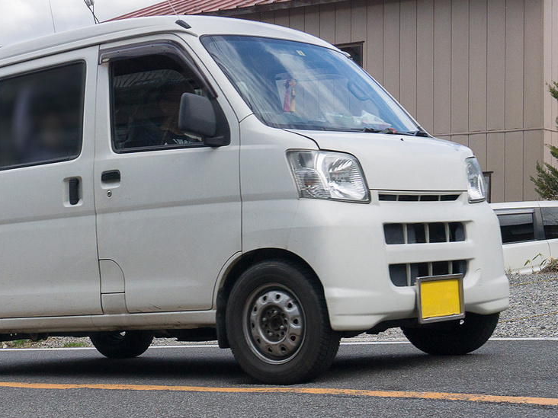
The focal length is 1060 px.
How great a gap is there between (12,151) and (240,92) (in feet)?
6.39

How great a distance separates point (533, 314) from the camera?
401 inches

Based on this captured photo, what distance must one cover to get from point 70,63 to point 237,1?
650 inches

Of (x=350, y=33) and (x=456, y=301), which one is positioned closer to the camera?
(x=456, y=301)

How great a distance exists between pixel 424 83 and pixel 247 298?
51.0 ft

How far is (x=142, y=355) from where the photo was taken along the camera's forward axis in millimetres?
8820

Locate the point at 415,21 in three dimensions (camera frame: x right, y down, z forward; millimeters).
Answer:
(2552, -3567, 20875)

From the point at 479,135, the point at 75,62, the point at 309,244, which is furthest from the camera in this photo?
the point at 479,135

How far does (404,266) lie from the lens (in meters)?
5.99

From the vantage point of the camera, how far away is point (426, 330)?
23.5ft

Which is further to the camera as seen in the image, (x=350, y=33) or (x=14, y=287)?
(x=350, y=33)

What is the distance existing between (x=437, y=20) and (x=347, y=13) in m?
1.85

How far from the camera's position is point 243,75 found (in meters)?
6.28

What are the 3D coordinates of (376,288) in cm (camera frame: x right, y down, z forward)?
(51, 43, 576)

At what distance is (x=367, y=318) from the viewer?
571cm

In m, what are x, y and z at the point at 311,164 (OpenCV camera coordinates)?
(0.17, -0.24, 5.82)

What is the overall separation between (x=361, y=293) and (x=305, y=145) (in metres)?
0.86

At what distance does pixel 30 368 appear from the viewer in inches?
320

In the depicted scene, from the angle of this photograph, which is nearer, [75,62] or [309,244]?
[309,244]

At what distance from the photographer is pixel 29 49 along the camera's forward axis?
7.19m

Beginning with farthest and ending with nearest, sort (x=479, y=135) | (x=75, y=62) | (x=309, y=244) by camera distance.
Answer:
(x=479, y=135) > (x=75, y=62) > (x=309, y=244)

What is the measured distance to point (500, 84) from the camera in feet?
66.9

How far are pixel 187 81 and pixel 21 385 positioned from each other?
2.28 meters
